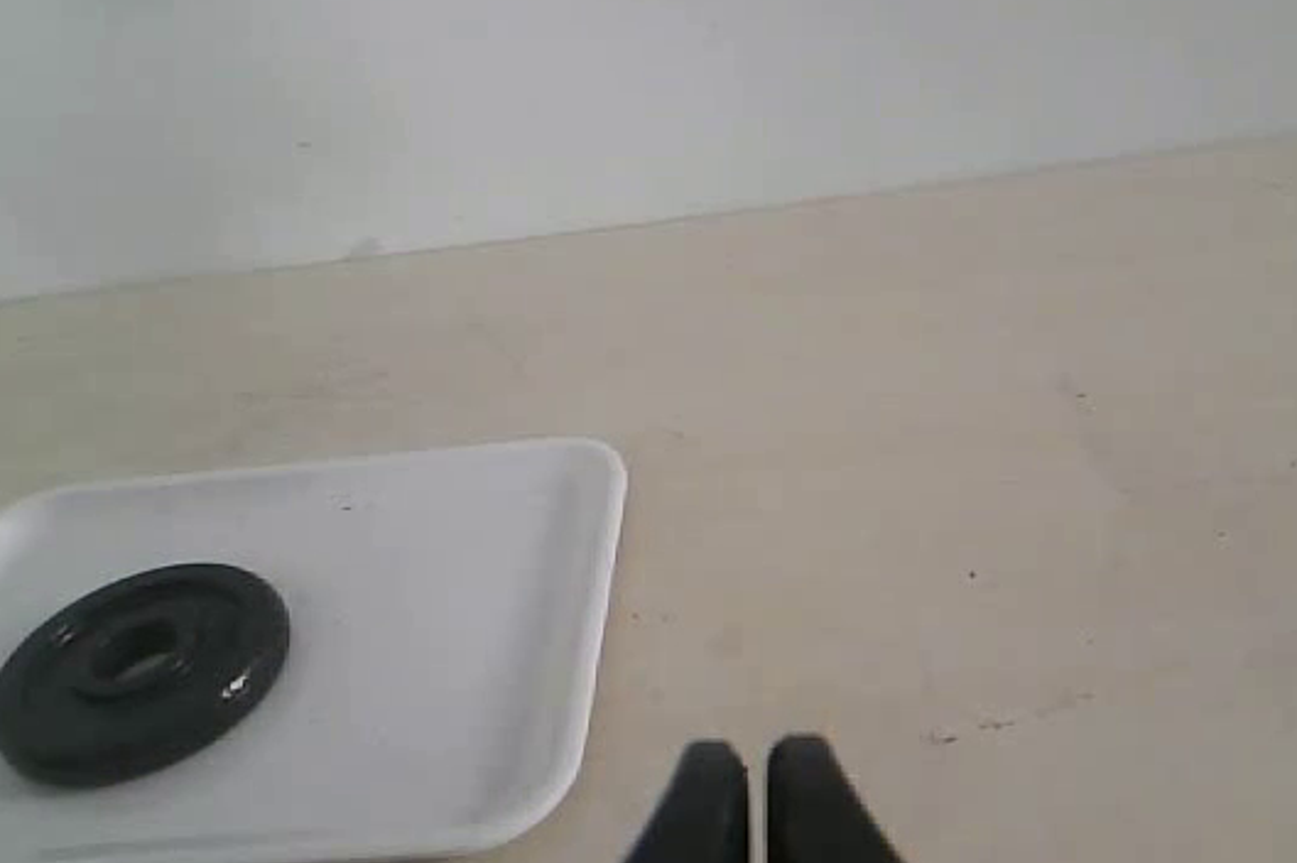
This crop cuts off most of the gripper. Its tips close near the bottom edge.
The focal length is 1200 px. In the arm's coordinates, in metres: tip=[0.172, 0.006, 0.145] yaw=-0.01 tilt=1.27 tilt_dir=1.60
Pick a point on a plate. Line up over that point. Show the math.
Plate: pixel (138, 672)
Spot straight below the gripper: below the image
Error right in the image ≈ -0.224 m
Error up in the image ≈ 0.210 m
Image right, in the arm's axes = (cos(yaw), sin(yaw)) = (cos(-0.01), sin(-0.01)) = (1.000, -0.010)
Image up, in the arm's axes = (-sin(yaw), cos(yaw)) = (0.010, 1.000)
Move = error right * image right + error up * image up = -0.224 * (1.000, -0.010) + 0.210 * (0.010, 1.000) = (-0.222, 0.212) m
Target = tip + move = (0.172, 0.006) + (-0.222, 0.212) = (-0.050, 0.218) m
Distance to move = sqrt((-0.222)^2 + 0.212^2) = 0.307 m
Lined up before moving (within 0.02 m)? 0.307 >= 0.02, so no
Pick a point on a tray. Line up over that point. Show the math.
Tray: pixel (469, 697)
Spot straight below the gripper: below the image
Error right in the image ≈ -0.110 m
Error up in the image ≈ 0.188 m
Image right, in the arm's axes = (cos(yaw), sin(yaw)) = (cos(-0.01), sin(-0.01)) = (1.000, -0.010)
Image up, in the arm's axes = (-sin(yaw), cos(yaw)) = (0.010, 1.000)
Move = error right * image right + error up * image up = -0.110 * (1.000, -0.010) + 0.188 * (0.010, 1.000) = (-0.108, 0.189) m
Target = tip + move = (0.172, 0.006) + (-0.108, 0.189) = (0.064, 0.195) m
Distance to move = sqrt((-0.108)^2 + 0.189^2) = 0.218 m
Lined up before moving (within 0.02 m)? 0.218 >= 0.02, so no
